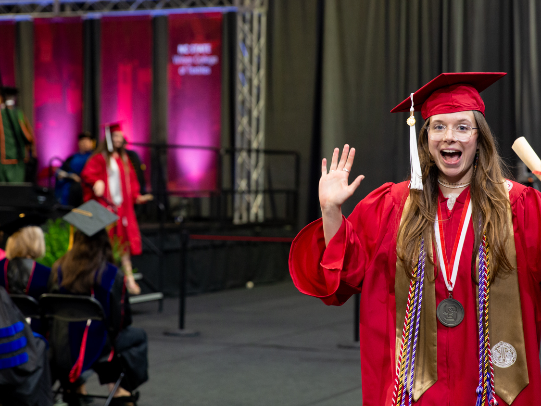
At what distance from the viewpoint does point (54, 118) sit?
12.8 metres

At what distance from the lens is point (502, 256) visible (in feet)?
5.68

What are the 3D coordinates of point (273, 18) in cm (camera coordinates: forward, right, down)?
(1142, 5, -295)

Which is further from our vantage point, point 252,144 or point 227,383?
point 252,144

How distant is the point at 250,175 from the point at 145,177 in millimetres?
2286

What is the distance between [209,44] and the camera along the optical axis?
11.6m

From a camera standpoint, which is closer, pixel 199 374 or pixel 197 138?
pixel 199 374

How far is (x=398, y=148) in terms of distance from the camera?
10104 mm

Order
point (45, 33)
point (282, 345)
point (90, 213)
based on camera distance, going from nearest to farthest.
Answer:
point (90, 213) < point (282, 345) < point (45, 33)

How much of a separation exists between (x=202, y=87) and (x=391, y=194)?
9.97 m

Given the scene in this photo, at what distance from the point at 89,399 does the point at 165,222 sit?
6204 millimetres

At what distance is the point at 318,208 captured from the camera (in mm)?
11112

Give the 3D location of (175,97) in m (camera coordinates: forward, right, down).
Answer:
(11.75, -1.55, -1.73)

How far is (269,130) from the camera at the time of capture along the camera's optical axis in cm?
1171

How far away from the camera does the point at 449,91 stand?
1880 mm

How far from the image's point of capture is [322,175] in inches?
74.1

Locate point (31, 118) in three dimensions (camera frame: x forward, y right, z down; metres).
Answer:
(12.92, -4.29, -1.52)

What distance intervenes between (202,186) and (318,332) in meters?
5.56

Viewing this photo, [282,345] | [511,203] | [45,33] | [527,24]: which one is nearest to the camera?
[511,203]

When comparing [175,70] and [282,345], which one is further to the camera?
[175,70]

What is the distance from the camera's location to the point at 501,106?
9220 millimetres

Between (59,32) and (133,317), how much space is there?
23.9 feet

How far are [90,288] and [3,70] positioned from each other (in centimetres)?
1035
